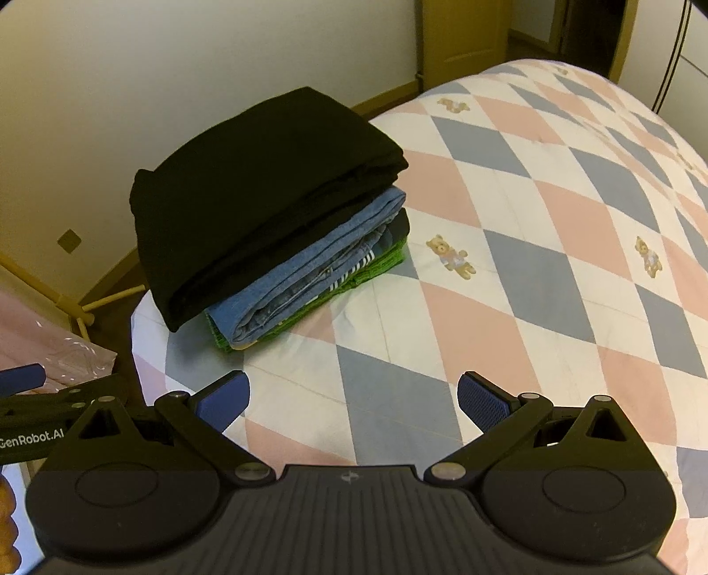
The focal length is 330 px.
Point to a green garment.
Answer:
[376,270]

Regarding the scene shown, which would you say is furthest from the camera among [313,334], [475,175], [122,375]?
[122,375]

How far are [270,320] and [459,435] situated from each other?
0.24 meters

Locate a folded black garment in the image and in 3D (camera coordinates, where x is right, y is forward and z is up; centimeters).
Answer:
[265, 176], at (-8.4, 29.6, 12.0)

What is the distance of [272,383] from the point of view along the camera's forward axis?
1.249 ft

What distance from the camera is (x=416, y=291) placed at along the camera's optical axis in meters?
0.42

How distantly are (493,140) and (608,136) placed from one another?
0.36m

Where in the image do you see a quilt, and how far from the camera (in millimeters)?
(552, 220), 438 millimeters

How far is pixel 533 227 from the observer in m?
0.44

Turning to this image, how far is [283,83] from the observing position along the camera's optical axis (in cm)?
116.1

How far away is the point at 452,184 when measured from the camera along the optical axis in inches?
19.75

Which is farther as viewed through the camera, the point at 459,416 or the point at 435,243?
the point at 435,243

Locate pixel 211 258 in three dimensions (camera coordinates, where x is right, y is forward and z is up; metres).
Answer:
(-0.120, 0.264, 0.037)

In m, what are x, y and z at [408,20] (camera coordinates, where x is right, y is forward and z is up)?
(0.283, 1.204, 1.419)

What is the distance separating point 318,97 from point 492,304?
34.8cm

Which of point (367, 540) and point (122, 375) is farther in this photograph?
point (122, 375)

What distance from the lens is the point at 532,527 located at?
38 mm

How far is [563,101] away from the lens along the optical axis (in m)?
0.59

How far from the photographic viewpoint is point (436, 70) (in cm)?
145.4

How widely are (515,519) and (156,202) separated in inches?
15.64
